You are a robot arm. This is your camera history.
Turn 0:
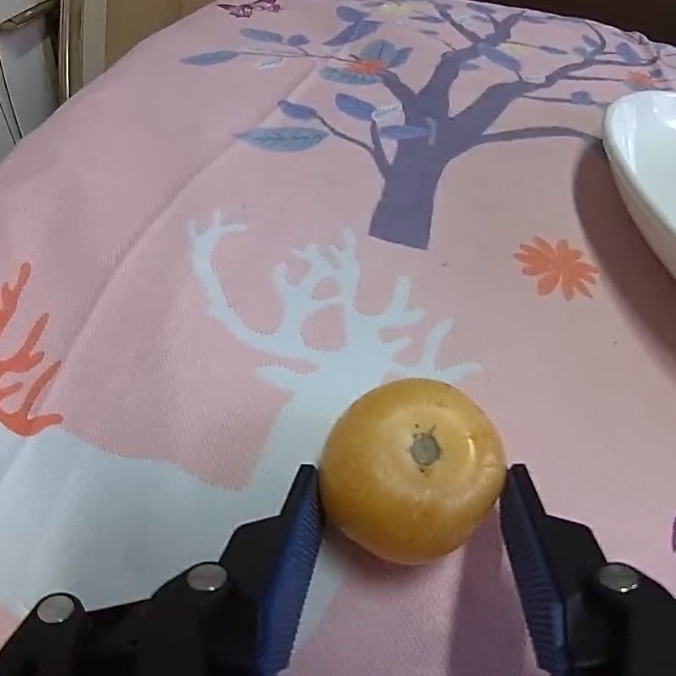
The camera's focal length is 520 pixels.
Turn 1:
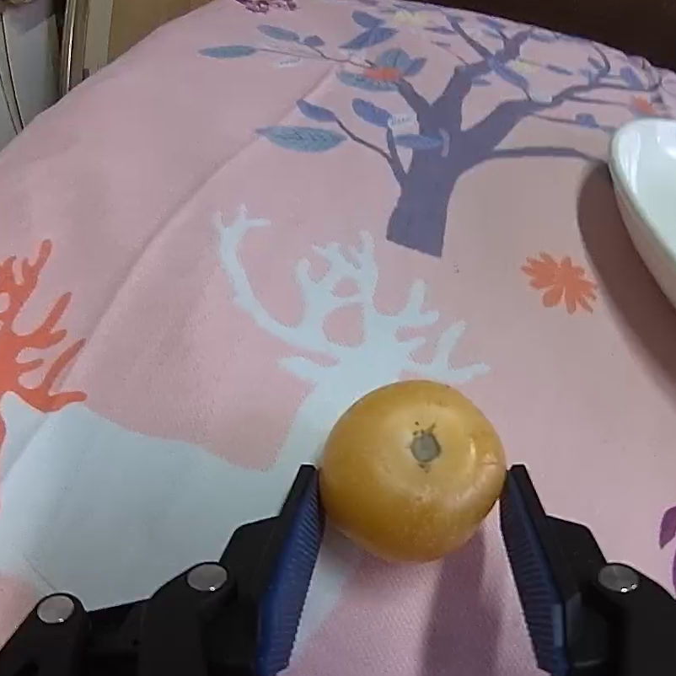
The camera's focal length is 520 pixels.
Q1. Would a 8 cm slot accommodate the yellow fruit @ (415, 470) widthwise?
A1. yes

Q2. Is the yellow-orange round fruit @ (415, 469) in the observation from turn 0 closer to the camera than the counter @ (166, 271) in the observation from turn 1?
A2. yes

